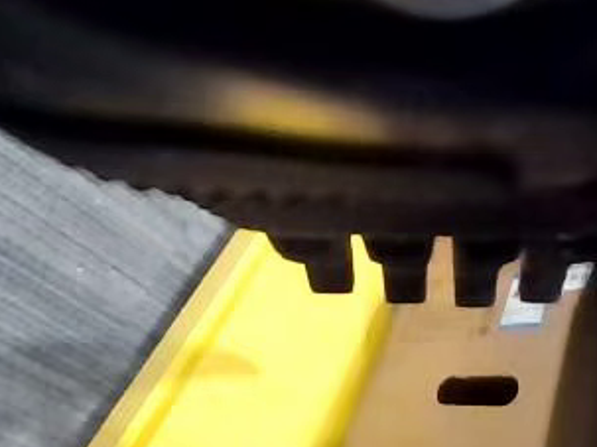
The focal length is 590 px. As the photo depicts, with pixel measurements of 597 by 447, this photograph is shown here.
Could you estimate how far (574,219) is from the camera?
0.186ft

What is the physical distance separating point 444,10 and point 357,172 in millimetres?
16

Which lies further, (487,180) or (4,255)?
(4,255)

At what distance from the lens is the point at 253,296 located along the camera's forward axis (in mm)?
493

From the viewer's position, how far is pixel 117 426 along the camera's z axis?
0.44 meters

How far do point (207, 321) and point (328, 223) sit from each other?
414 mm

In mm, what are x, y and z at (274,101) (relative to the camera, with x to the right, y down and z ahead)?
(-2, -10, 53)

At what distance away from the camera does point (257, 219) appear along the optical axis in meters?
0.07

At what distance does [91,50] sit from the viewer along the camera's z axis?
5.3cm

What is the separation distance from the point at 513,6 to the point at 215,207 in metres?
0.04

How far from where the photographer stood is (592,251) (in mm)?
62

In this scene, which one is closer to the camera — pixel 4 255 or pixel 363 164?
pixel 363 164

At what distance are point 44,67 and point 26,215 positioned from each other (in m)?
0.61

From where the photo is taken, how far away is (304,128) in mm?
53

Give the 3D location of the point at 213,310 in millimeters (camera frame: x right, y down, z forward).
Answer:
(-64, 68, 473)

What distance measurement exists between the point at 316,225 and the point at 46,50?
0.094 feet

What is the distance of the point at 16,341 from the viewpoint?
0.59 m

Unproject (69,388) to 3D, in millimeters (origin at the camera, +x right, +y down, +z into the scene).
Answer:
(-214, 161, 605)

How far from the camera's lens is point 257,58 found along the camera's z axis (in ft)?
0.17

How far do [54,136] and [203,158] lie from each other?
1.2 cm
